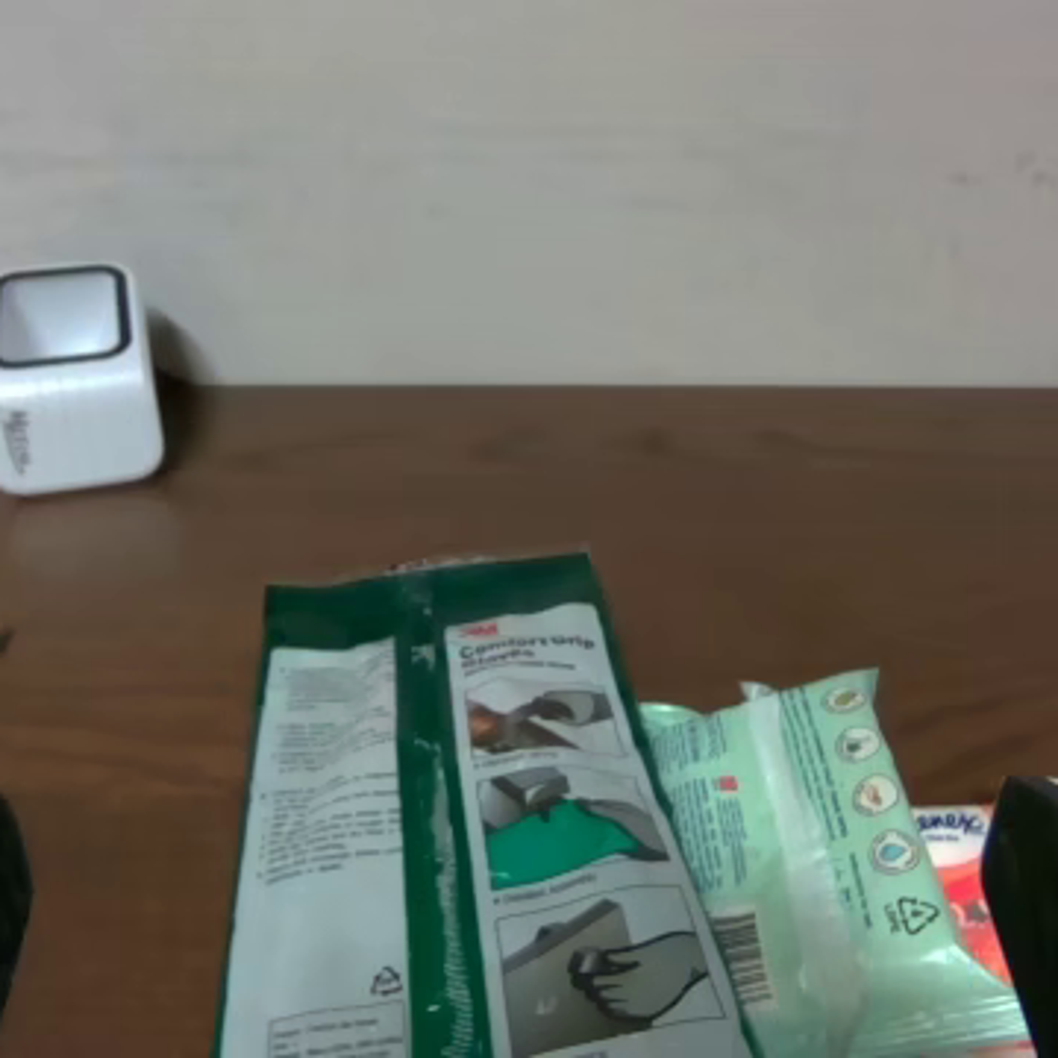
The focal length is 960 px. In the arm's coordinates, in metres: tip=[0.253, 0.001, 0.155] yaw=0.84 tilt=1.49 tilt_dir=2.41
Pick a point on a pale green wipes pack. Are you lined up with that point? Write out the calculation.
Pale green wipes pack: pixel (859, 980)
Where the gripper would land if lowered straight down: below the image
Gap right in the image ≈ 0.086 m
Gap up in the image ≈ 0.079 m
Image right, in the arm's axes = (cos(yaw), sin(yaw)) = (cos(0.84), sin(0.84)) = (0.667, 0.745)
Image up, in the arm's axes = (-sin(yaw), cos(yaw)) = (-0.745, 0.667)
Move = gap right · image right + gap up · image up = 0.086 · (0.667, 0.745) + 0.079 · (-0.745, 0.667) = (-0.001, 0.117) m
Target = tip + move = (0.253, 0.001) + (-0.001, 0.117) = (0.252, 0.118) m
Length of the move = √((-0.001)² + 0.117²) = 0.117 m
Lined up (within 0.02 m)? 0.117 ≥ 0.02, so no
